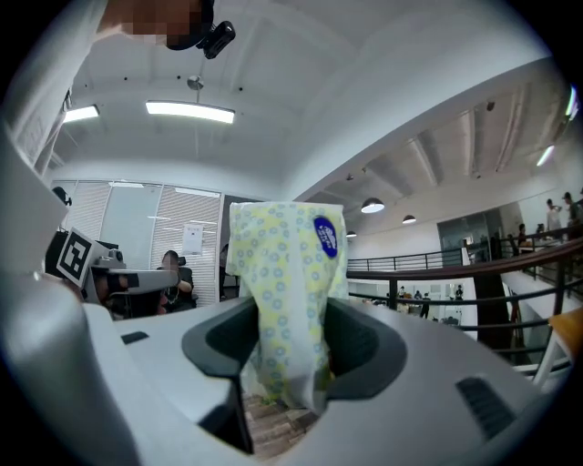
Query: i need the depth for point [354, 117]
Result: 1141 millimetres
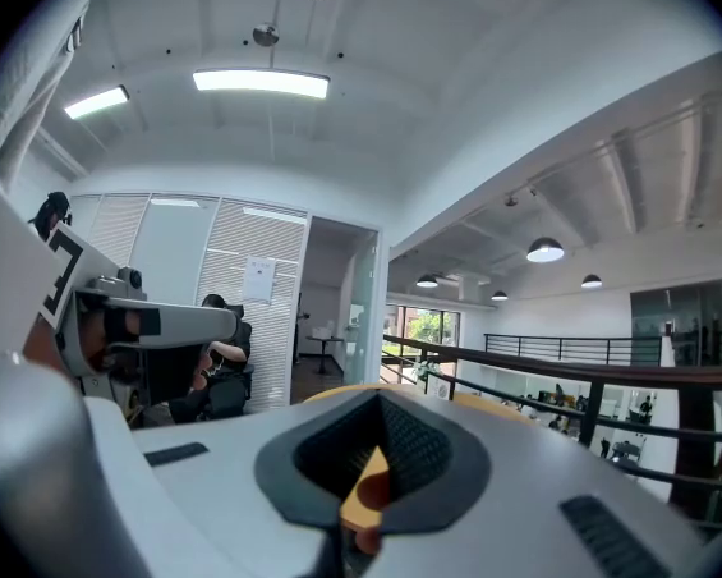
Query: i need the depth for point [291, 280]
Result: 1955 millimetres
